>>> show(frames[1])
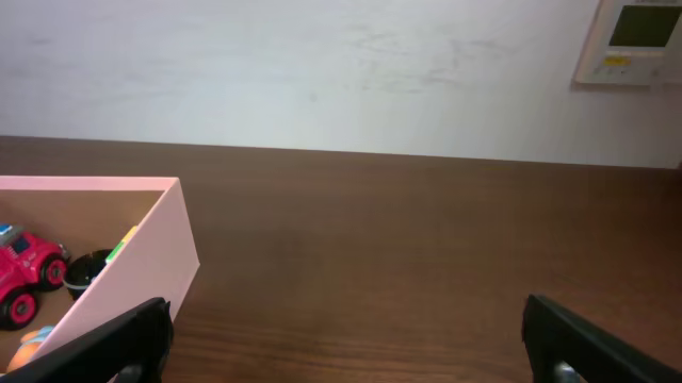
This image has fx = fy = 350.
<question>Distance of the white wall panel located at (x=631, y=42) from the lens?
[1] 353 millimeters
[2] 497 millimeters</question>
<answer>2</answer>
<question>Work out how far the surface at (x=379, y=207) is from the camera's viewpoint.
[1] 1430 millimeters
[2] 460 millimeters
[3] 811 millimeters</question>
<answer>2</answer>
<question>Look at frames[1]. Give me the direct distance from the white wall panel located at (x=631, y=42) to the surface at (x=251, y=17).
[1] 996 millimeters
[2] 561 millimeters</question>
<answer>2</answer>
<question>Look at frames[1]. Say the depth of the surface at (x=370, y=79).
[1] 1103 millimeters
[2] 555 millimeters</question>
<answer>2</answer>
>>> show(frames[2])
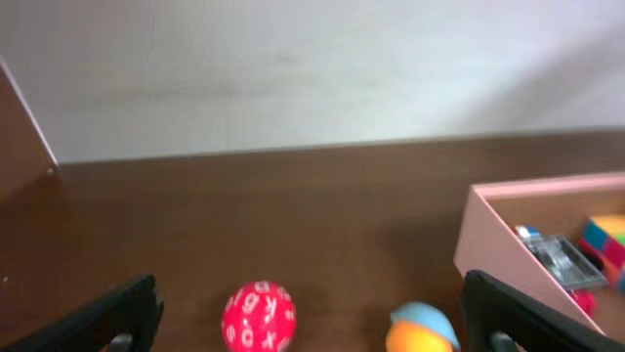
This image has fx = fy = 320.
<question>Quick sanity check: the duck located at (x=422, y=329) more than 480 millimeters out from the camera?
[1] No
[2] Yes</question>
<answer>1</answer>
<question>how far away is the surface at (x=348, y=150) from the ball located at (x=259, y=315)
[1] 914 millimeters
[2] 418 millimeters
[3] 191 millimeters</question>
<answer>2</answer>
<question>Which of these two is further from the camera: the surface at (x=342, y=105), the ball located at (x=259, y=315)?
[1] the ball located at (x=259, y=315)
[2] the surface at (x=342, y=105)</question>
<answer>2</answer>
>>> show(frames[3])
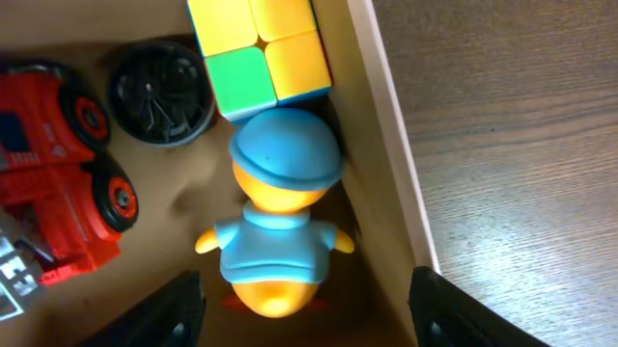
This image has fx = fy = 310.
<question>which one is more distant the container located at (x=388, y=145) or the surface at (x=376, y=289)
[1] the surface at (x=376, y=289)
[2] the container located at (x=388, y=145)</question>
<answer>1</answer>
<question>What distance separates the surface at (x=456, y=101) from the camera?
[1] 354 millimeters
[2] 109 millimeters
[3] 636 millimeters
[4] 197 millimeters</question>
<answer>4</answer>
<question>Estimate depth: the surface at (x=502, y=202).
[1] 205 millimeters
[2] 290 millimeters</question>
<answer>1</answer>
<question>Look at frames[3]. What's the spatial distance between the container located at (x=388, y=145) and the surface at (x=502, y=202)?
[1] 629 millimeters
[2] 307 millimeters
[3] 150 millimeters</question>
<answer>3</answer>
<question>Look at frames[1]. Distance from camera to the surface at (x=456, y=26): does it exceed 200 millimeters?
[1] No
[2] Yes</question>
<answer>2</answer>
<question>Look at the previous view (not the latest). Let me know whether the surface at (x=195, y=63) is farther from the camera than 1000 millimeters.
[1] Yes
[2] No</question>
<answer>2</answer>
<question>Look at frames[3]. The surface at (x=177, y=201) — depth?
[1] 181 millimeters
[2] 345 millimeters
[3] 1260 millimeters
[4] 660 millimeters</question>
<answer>1</answer>
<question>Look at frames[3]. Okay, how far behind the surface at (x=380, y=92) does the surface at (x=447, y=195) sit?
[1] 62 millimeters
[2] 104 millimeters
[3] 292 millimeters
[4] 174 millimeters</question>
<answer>2</answer>
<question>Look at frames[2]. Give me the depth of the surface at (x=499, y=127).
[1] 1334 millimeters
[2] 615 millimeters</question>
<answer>2</answer>
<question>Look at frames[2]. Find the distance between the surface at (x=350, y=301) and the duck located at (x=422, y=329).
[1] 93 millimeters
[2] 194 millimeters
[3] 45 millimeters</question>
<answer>1</answer>
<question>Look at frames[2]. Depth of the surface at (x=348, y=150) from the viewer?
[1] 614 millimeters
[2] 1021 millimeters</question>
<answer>1</answer>
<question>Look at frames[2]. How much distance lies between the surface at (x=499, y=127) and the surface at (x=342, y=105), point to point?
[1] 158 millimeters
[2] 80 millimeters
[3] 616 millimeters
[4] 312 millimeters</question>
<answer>4</answer>
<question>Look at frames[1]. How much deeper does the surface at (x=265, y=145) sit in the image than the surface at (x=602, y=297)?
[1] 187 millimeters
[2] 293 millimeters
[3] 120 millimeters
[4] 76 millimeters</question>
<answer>2</answer>
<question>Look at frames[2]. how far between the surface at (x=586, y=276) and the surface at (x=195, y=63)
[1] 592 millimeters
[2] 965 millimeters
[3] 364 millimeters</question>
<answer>1</answer>
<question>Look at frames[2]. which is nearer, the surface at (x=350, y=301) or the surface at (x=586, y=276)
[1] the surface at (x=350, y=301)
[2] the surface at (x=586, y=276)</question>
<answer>2</answer>
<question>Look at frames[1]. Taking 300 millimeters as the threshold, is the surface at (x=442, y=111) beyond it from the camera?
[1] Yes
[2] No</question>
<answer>1</answer>
